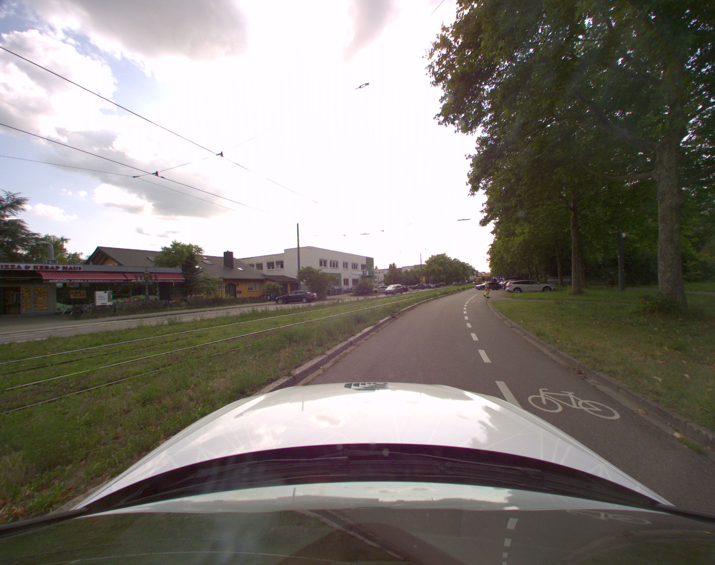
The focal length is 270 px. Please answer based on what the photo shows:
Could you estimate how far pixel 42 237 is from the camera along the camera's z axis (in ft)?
144

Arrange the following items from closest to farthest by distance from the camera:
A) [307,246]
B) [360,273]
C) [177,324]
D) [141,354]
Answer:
[141,354] → [177,324] → [307,246] → [360,273]

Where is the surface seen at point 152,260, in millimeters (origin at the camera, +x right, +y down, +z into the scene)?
(-22583, -2185, 28837)

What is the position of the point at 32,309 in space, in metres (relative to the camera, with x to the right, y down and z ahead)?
(-25.92, 2.25, 21.04)

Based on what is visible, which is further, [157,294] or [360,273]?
[360,273]

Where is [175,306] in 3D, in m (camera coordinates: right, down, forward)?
(-20.32, 2.69, 29.10)

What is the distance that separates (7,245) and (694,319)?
61626 mm

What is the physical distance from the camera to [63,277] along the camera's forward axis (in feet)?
67.3

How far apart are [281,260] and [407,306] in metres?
42.2

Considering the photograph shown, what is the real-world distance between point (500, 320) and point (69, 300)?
35.6 meters

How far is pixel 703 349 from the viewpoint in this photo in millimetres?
4970

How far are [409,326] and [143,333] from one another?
9.67m

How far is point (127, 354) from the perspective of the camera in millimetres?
6780

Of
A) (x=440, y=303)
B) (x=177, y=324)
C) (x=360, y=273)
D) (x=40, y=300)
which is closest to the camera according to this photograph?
(x=177, y=324)

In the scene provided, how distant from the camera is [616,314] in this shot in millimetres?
8601

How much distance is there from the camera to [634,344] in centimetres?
545

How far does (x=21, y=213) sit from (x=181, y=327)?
2020 inches

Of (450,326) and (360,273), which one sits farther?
(360,273)

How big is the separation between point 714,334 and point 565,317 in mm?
3220

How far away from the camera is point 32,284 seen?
2110 cm

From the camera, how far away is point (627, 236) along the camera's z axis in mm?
26177

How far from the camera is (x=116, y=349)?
7465 mm

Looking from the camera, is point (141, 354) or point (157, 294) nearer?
point (141, 354)
